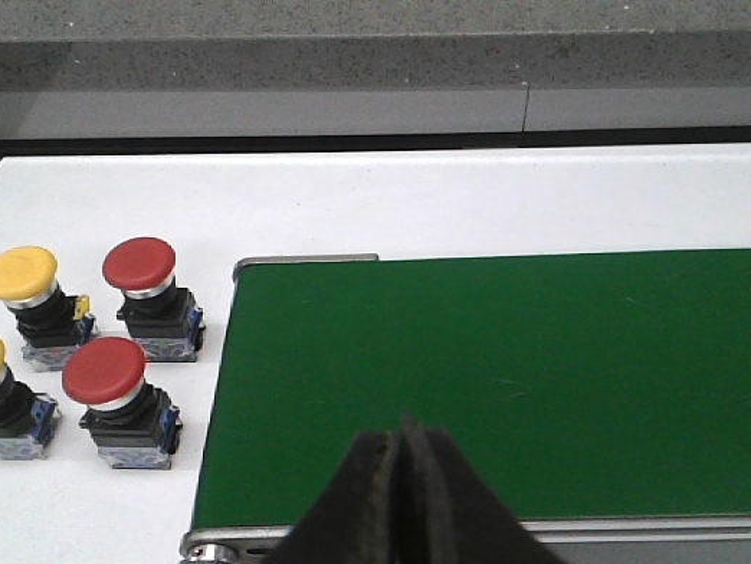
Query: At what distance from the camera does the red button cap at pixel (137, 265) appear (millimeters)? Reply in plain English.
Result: The photo places the red button cap at pixel (137, 265) at a depth of 377 millimeters.
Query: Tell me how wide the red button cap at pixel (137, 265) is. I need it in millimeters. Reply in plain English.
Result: The red button cap at pixel (137, 265) is roughly 37 millimeters across.
